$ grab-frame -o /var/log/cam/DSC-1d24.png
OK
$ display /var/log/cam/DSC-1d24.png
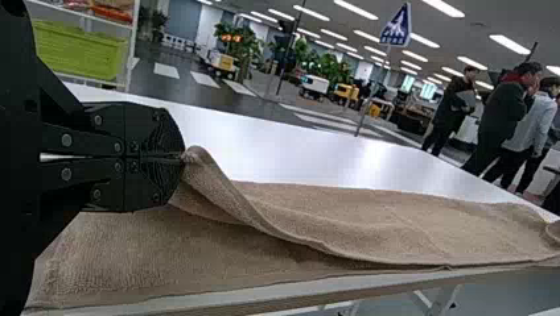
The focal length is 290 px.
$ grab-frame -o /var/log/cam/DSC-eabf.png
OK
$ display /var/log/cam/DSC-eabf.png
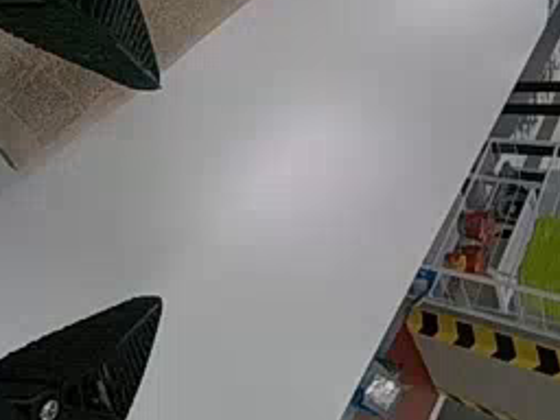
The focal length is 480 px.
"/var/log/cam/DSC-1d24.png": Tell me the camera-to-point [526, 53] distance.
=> approximately 17.0ft
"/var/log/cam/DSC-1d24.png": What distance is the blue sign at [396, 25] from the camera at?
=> approximately 11.2ft
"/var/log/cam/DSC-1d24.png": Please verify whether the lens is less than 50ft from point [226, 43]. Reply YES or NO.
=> YES
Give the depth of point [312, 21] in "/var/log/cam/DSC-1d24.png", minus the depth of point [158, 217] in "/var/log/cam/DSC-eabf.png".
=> 21.3ft
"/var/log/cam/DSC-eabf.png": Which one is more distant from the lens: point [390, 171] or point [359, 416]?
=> point [359, 416]
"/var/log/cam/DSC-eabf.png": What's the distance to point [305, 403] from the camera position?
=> approximately 1.6ft
